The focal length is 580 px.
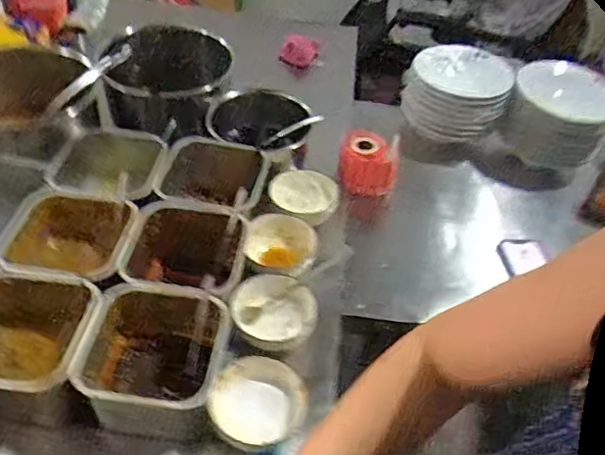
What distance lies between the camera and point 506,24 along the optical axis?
2173 mm

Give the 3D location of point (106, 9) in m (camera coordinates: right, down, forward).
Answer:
(-0.502, -0.557, 1.471)

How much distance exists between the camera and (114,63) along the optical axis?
1.040 meters

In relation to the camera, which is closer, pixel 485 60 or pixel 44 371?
pixel 44 371

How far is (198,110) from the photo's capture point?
1.071 meters

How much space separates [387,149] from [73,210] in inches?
21.45

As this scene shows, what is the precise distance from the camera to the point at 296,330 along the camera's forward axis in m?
0.799

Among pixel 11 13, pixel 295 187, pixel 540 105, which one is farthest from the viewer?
pixel 11 13

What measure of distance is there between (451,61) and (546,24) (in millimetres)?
1017

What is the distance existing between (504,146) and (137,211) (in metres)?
0.720

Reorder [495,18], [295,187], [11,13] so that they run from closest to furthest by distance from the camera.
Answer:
1. [295,187]
2. [11,13]
3. [495,18]

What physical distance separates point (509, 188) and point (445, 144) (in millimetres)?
156

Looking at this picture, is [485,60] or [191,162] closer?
[191,162]

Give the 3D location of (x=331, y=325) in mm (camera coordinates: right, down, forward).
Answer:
(44, 148, 877)

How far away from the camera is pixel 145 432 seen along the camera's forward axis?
698 millimetres

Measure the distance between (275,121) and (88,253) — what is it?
41.6 cm

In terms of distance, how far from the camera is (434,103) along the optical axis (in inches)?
45.17

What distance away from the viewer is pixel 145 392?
28.22 inches

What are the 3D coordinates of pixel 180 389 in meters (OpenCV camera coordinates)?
(-0.154, 0.205, 0.726)

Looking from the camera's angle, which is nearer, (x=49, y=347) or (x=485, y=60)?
(x=49, y=347)

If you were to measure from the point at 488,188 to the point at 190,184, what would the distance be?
0.576 meters

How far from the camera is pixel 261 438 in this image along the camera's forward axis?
72.3 centimetres

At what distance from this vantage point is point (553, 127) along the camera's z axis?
1.114 meters
